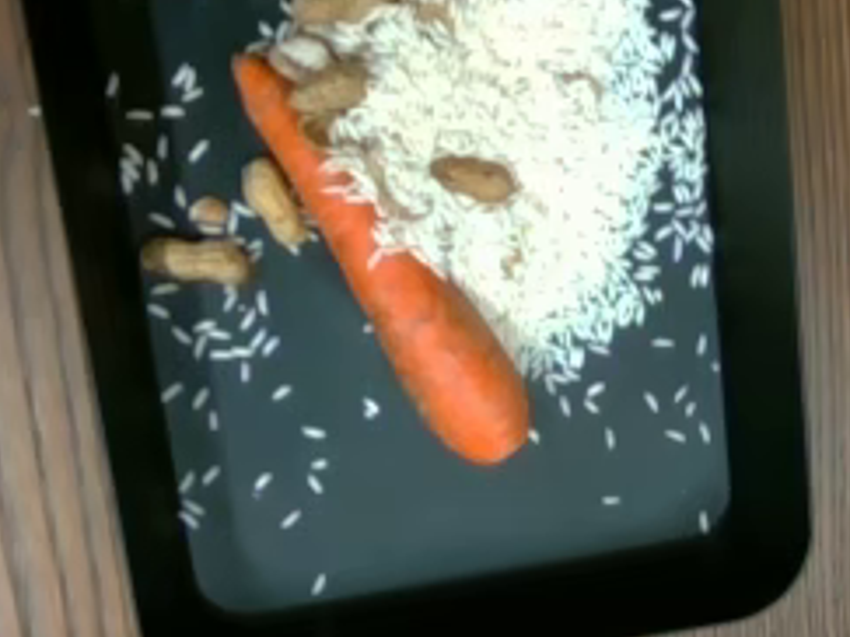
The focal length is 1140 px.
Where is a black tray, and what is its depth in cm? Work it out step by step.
Pixel: (449, 565)
Opposite edges: (65, 208), (784, 158)
Span in the image = sqrt((784 - 65)^2 + (208 - 158)^2) = 721 px
Physical span: about 20.5 cm
Distance = focal length * physical span / span in the image = 1140 * 20.5 / 721 = 32.4 cm
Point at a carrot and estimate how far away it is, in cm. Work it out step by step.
Pixel: (456, 372)
Opposite edges: (245, 57), (509, 453)
Span in the image = sqrt((509 - 245)^2 + (453 - 57)^2) = 476 px
Physical span: about 12.8 cm
Distance = focal length * physical span / span in the image = 1140 * 12.8 / 476 = 30.7 cm
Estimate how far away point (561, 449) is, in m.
0.344
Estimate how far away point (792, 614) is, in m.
0.370
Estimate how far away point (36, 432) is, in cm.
31.7
